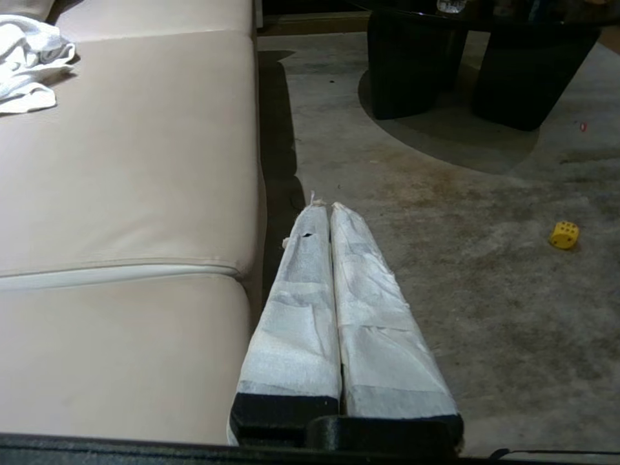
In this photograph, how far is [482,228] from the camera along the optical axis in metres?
1.105

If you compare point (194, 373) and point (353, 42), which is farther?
point (353, 42)

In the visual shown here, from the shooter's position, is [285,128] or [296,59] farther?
[296,59]

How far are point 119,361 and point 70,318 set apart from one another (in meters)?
0.077

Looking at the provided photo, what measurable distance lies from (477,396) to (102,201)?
0.711 meters

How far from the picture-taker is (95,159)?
1.808ft

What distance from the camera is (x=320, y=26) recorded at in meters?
2.215

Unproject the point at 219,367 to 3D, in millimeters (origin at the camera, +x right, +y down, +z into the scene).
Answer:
(-76, 113, 341)

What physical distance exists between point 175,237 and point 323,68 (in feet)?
5.216

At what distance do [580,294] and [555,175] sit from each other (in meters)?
0.459

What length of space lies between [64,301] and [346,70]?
66.46 inches

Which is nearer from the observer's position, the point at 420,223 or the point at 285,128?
the point at 420,223

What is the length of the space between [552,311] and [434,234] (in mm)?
309

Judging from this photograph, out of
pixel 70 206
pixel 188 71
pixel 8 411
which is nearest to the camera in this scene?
pixel 8 411

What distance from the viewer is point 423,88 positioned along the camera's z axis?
145.6 centimetres

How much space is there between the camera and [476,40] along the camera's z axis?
194.9 cm

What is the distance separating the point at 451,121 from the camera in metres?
1.505

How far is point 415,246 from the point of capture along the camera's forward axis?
1.055 metres

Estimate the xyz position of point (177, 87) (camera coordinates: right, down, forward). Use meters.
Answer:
(-0.230, -0.250, 0.713)

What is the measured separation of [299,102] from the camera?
5.304ft

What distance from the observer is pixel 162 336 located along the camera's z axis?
0.361 metres

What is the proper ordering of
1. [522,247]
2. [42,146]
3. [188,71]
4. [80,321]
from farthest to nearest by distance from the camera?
[522,247]
[188,71]
[42,146]
[80,321]

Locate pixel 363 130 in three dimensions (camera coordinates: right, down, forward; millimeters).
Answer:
(181, -349, 1456)
